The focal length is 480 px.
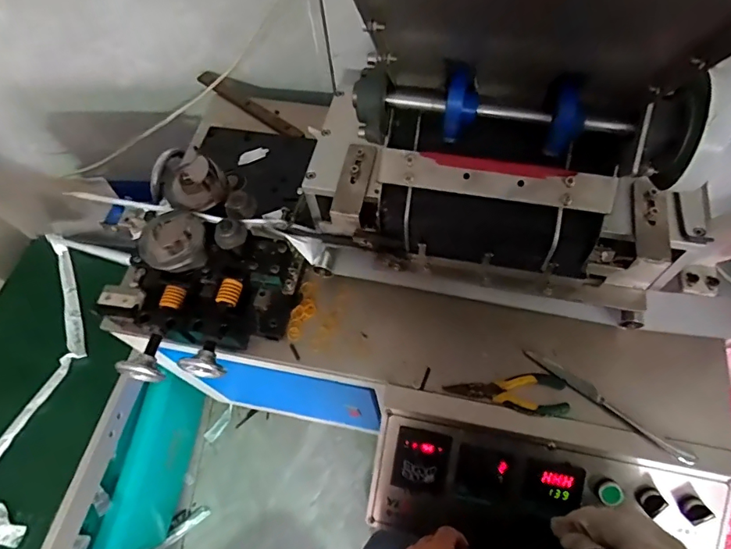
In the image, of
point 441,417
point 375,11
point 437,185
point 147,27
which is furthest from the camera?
point 147,27

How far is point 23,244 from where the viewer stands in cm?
95.1

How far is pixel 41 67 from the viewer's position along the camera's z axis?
0.991 m

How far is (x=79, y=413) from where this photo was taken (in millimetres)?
782

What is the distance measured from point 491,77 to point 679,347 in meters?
0.431

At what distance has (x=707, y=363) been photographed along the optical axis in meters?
0.620

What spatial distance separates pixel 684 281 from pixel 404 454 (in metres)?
0.474

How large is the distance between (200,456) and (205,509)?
124 mm

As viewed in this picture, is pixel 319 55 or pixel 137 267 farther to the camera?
pixel 319 55

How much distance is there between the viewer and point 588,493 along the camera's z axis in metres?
0.593

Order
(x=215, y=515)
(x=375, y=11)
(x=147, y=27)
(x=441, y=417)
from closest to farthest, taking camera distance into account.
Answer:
(x=375, y=11), (x=441, y=417), (x=147, y=27), (x=215, y=515)

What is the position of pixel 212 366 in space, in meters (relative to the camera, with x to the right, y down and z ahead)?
(-0.201, 0.122, 0.634)

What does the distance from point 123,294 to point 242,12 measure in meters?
0.542

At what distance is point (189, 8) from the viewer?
0.863 m

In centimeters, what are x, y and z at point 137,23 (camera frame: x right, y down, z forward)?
(-40.9, -45.1, 88.0)

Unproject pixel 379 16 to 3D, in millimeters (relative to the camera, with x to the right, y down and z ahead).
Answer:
(12, -205, 384)

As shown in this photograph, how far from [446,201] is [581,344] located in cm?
29.2

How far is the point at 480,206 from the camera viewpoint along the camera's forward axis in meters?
0.556

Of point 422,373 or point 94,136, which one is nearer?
point 422,373

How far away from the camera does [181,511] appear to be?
1137 millimetres

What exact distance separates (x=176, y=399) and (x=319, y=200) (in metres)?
0.633

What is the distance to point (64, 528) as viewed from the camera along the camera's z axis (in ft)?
2.396

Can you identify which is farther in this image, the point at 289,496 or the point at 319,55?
the point at 289,496
